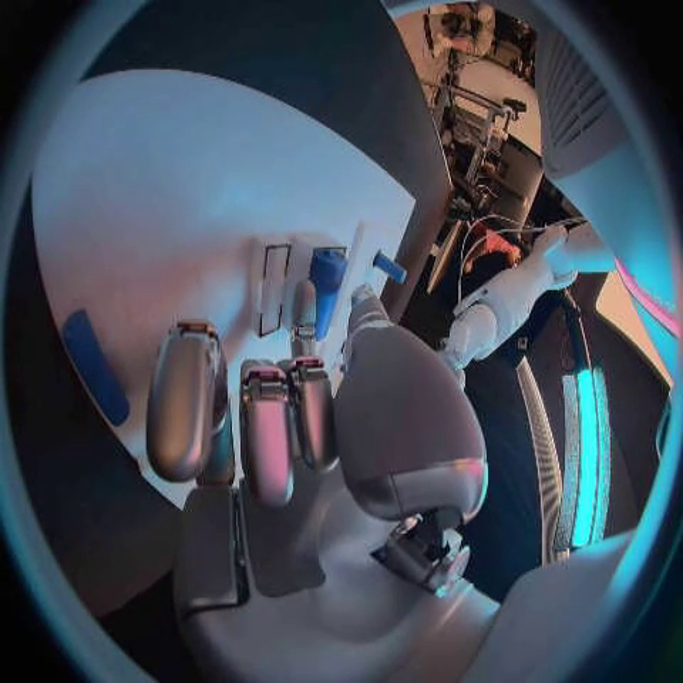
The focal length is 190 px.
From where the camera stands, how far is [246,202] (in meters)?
0.086

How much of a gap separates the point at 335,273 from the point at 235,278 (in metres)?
0.066

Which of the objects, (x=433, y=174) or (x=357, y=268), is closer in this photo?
(x=357, y=268)

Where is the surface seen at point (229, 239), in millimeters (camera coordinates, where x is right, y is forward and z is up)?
(-57, 89, 44)

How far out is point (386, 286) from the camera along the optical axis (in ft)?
1.174

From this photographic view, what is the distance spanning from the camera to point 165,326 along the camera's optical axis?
0.078m

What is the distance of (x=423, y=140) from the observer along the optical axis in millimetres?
194

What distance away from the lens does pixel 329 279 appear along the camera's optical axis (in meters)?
0.131

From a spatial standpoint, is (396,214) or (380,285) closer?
(396,214)

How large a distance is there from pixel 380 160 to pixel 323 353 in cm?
19.6

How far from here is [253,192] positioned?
0.086 metres

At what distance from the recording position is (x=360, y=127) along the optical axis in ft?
0.372

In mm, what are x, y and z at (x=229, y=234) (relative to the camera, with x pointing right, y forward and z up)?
(-57, 87, 46)

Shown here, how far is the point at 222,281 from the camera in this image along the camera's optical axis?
9.7cm

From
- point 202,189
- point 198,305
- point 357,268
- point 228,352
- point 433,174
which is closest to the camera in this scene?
point 202,189

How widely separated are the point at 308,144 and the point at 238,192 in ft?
0.165

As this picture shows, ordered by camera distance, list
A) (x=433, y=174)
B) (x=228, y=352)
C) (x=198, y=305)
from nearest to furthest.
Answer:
(x=198, y=305)
(x=228, y=352)
(x=433, y=174)

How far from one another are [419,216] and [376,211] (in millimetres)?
189

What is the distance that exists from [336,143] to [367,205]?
0.074 metres

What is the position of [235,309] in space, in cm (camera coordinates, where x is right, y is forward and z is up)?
(-6.5, 11.4, 1.7)

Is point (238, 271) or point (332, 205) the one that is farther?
point (332, 205)

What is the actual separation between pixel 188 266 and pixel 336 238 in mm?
120

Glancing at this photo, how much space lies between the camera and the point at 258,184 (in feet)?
0.279
